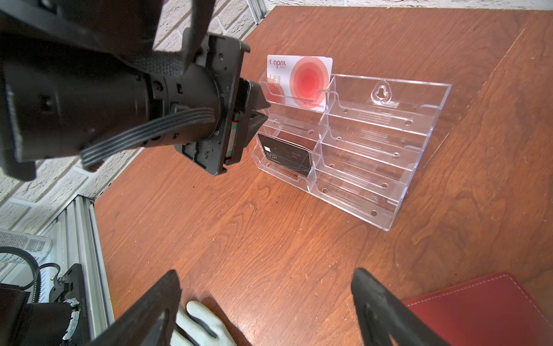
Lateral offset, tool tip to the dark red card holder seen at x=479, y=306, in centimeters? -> 17.8 centimeters to the right
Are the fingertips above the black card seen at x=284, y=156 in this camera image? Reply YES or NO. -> NO
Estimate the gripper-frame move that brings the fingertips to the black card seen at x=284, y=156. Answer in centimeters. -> 3.2 centimeters to the right, 2.4 centimeters down and 19.8 centimeters forward
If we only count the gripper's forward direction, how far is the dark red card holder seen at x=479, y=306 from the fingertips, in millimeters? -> approx. 31 millimeters
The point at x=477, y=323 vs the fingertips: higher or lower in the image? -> lower
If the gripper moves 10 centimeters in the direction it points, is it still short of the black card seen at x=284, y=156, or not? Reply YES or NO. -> YES
